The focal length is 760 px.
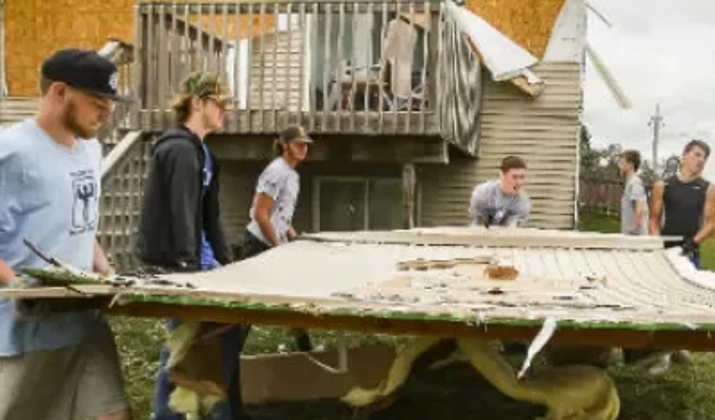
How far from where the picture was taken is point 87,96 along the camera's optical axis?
2663 millimetres

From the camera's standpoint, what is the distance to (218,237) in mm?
4106

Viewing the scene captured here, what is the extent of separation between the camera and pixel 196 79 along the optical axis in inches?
152

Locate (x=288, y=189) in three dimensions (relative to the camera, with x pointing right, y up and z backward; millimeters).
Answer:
(-421, 120, -4930)

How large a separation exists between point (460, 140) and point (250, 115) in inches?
108

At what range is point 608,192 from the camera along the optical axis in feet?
85.2

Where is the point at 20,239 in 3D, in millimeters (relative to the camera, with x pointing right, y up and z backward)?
(-1068, -105, -2597)

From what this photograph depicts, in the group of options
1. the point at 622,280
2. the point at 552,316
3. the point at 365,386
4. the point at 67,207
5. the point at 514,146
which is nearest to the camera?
the point at 552,316

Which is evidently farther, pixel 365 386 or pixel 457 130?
pixel 457 130

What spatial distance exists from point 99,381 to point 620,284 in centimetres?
212

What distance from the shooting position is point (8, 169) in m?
2.53

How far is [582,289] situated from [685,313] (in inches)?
29.1

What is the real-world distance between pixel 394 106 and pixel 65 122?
243 inches

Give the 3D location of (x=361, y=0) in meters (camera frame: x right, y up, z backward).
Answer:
(0.08, 2.23, -8.56)

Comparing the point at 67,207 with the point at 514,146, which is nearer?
the point at 67,207

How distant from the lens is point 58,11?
44.4 ft

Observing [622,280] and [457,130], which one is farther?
[457,130]

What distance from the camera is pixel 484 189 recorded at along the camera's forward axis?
259 inches

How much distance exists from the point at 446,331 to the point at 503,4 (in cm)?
1059

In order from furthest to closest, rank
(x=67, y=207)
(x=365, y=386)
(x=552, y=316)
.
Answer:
1. (x=365, y=386)
2. (x=67, y=207)
3. (x=552, y=316)

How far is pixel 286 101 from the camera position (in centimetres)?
884

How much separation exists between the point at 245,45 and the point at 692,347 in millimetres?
7598

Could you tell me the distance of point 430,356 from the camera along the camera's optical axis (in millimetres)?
3749
